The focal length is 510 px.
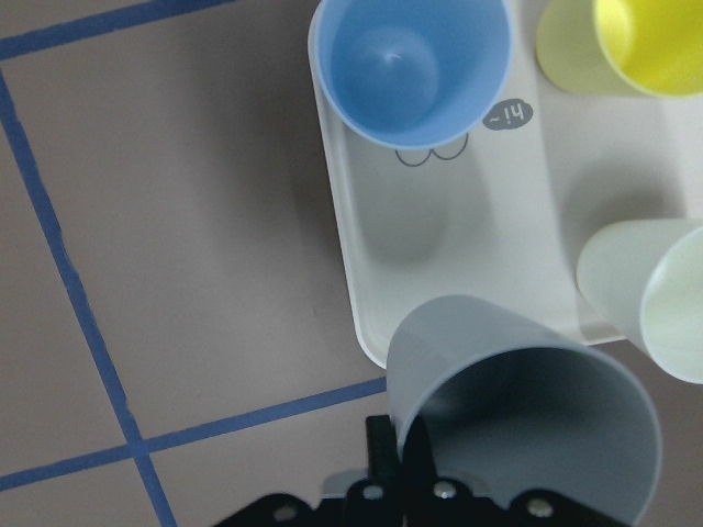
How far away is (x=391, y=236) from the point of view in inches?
12.60

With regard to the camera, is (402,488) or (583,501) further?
(583,501)

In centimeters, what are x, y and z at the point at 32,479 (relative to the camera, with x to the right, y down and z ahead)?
(-21.4, 14.2, 33.7)

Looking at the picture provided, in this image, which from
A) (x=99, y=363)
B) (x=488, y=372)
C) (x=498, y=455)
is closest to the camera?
(x=498, y=455)

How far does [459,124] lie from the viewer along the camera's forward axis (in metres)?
0.261

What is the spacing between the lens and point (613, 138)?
31.9cm

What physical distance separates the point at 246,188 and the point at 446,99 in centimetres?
12.8

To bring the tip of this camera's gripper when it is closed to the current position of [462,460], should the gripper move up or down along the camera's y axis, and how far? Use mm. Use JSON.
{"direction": "down", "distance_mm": 19}

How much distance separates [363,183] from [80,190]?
166mm

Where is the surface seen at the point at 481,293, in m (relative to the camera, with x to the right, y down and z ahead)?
(0.082, 0.018, 0.329)

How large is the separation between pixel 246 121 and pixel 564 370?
8.54 inches

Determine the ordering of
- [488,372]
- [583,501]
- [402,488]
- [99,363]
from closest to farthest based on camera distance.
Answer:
[402,488] → [583,501] → [488,372] → [99,363]

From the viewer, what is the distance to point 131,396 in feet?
1.088

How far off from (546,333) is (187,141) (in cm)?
22.7

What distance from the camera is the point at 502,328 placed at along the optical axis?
0.546 feet

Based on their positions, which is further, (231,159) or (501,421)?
(231,159)

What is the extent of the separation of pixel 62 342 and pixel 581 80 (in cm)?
34.0

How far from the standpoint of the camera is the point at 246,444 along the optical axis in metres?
0.347

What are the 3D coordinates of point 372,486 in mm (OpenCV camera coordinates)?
(4, 50, 114)

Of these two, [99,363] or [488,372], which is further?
[99,363]

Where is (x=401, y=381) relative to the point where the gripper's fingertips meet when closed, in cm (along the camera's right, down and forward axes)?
(0.3, -1.9, 0.7)

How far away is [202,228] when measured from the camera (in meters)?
0.312

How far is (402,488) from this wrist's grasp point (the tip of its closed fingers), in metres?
0.041

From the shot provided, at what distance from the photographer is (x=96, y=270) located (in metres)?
0.310

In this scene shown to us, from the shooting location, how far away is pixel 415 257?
323 mm

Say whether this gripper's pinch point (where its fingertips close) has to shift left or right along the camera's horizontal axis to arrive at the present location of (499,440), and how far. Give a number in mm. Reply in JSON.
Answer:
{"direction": "right", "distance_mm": 46}

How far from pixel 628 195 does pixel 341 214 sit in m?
0.186
